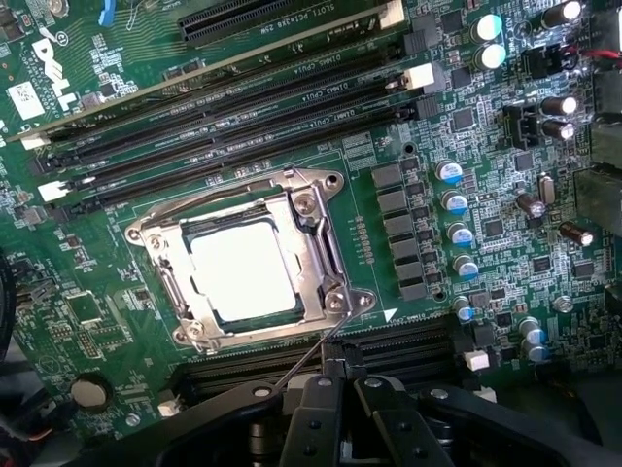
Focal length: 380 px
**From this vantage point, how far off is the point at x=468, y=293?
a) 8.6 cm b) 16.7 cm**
b)

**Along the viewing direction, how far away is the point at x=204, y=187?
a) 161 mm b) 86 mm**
a)

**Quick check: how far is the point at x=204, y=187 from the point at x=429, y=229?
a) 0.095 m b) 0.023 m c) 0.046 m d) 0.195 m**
a)

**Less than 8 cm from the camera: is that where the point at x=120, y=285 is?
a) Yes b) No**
b)

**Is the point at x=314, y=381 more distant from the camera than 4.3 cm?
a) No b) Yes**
b)

